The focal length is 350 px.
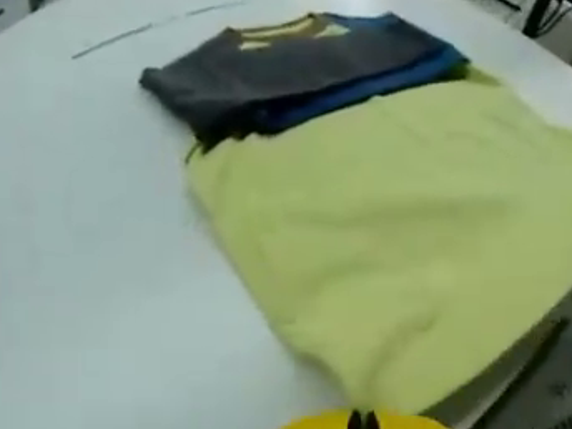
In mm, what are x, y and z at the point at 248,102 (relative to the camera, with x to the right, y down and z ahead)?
(-31, -87, 265)

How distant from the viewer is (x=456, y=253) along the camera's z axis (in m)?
0.194

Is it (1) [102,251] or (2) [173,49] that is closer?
(1) [102,251]

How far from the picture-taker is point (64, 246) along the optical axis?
0.213 metres

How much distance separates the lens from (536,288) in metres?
0.164

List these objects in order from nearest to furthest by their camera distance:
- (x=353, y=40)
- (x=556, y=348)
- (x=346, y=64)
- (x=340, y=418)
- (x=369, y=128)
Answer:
(x=340, y=418), (x=556, y=348), (x=369, y=128), (x=346, y=64), (x=353, y=40)

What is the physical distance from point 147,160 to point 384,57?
0.858 feet

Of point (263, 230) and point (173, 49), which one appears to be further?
point (173, 49)

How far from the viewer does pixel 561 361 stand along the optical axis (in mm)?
147

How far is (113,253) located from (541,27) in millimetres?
1049

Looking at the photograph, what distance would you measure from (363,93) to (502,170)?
0.139 metres

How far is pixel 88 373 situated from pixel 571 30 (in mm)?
2460

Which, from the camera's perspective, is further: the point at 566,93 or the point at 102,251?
the point at 566,93

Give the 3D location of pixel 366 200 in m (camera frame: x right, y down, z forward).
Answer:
(0.051, -0.009, 0.221)

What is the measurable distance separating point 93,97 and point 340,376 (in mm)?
353

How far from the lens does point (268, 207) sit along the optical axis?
0.220 m

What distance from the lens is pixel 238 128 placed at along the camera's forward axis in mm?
263

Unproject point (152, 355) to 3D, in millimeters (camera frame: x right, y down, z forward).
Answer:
(-73, 69, 166)

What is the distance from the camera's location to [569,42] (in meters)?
1.449

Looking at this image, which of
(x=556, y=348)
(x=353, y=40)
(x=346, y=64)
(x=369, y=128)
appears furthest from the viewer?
(x=353, y=40)

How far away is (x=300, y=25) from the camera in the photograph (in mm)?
398

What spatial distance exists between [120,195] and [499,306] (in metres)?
0.256

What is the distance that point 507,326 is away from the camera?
15.0cm
